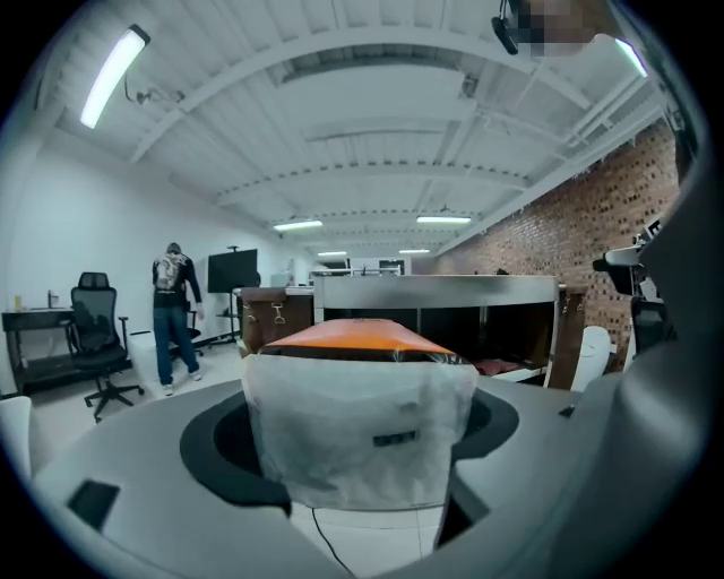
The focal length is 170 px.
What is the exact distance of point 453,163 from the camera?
2.116 meters

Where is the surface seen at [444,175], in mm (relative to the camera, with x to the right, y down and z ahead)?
(1295, -1748, 2221)

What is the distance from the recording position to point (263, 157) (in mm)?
1905

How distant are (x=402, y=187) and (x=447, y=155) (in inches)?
42.74

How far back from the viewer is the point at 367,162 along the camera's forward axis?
7.390 ft

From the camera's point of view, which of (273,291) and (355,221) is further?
(355,221)

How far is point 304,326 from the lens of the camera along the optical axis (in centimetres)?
45.5

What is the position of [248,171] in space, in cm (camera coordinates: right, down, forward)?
(-179.8, -187.3, 212.5)

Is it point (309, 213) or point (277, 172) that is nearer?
point (277, 172)

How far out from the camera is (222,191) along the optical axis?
2.507m

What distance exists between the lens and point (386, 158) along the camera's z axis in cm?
216.0

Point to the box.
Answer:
(360, 430)

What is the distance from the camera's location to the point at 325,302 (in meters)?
0.440

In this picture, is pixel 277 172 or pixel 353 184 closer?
pixel 277 172

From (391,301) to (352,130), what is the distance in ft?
6.216

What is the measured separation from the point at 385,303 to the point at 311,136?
6.563ft

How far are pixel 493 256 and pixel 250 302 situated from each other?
4.516 metres

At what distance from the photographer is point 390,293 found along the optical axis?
423mm
